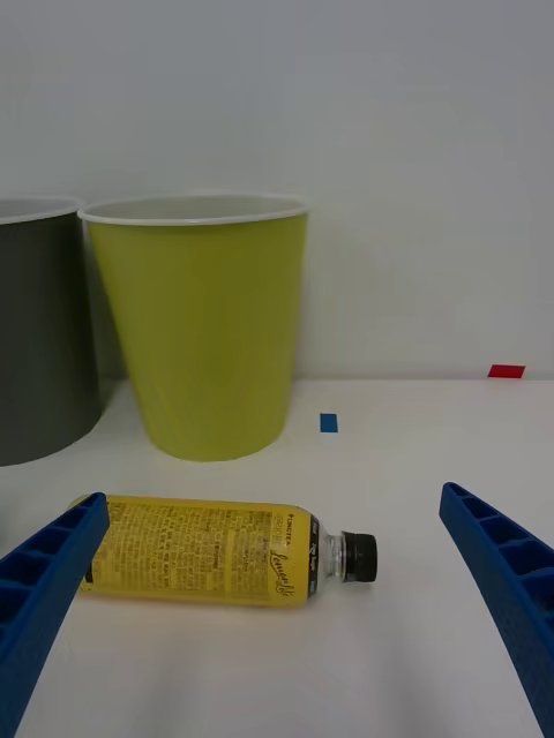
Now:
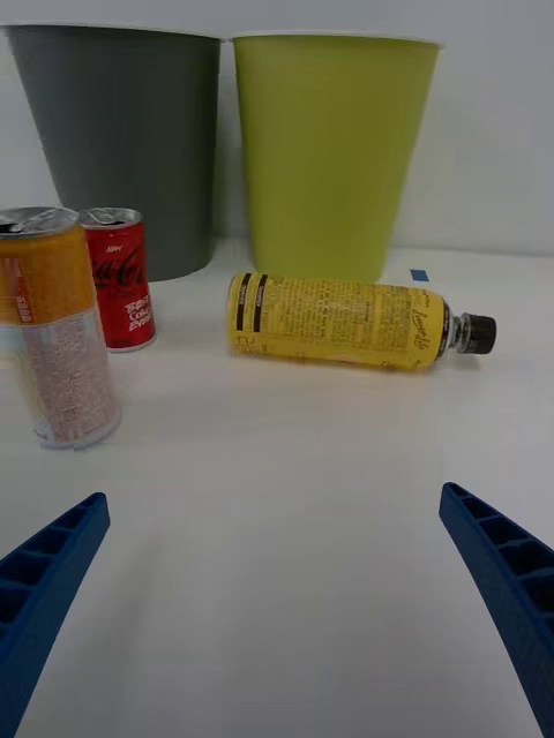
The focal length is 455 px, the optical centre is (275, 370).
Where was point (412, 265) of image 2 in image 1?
[323, 407]
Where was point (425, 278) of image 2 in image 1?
[334, 427]
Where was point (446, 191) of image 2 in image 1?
[354, 322]
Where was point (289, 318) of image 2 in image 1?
[125, 568]
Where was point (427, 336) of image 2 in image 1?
[290, 582]
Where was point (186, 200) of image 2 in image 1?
[50, 375]
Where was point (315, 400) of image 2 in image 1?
[157, 676]
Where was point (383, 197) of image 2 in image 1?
[267, 361]
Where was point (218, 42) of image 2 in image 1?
[74, 214]
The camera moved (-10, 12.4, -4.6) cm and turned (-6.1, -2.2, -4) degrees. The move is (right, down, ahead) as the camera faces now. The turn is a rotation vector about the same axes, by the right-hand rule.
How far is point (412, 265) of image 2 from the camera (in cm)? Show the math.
Match in image 1: (323, 407)
Lens distortion: small
Corrected for the turn = (323, 407) rotated by (6.1, 2.2, 4) degrees = (340, 362)
Disparity in y = 362 - 265 = 97 px
Pixels from centre = 362 - 370 = -8 px
Depth = (focal length * move down - pixels from centre * move ahead) / disparity = (455 * 12.4 - (-8) * (-4.6)) / 97 = (5642 - 36.8) / 97 = 5605.2 / 97 = 57.8 cm
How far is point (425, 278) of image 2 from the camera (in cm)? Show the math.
Match in image 1: (334, 427)
Lens distortion: small
Corrected for the turn = (334, 427) rotated by (6.1, 2.2, 4) degrees = (349, 383)
Disparity in y = 383 - 278 = 105 px
Pixels from centre = 383 - 370 = 13 px
Depth = (focal length * move down - pixels from centre * move ahead) / disparity = (455 * 12.4 - 13 * (-4.6)) / 105 = (5642 - (-59.8)) / 105 = 5701.8 / 105 = 54.3 cm
